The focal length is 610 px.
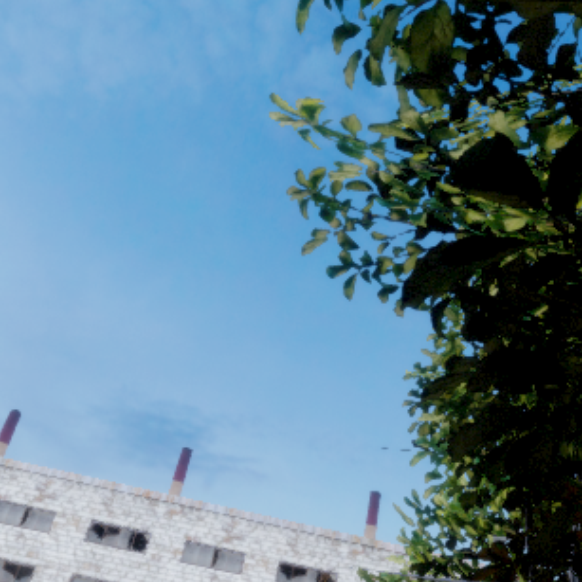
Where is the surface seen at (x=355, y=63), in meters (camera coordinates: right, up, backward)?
(0.37, 1.21, -3.71)

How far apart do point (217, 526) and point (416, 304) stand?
28.4 m

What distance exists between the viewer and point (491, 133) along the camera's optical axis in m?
2.66

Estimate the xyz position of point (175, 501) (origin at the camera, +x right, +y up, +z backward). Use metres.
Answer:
(-5.52, -10.16, -27.65)

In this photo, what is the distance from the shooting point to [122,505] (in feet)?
90.4

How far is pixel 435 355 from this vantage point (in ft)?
22.8

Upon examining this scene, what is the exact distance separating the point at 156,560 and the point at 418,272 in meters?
28.3

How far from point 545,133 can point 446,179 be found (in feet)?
7.90

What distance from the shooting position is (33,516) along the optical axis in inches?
1335

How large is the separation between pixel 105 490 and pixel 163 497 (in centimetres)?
285

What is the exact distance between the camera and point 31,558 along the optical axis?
2567 centimetres

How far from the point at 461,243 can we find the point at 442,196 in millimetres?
1790

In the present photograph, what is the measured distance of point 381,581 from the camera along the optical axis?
23.4 feet

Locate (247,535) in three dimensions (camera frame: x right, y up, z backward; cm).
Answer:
(-208, -1178, -2729)

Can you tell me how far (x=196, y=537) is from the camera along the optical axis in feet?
88.5

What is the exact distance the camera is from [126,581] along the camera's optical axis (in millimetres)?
25481

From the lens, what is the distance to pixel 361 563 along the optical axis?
27.0 meters
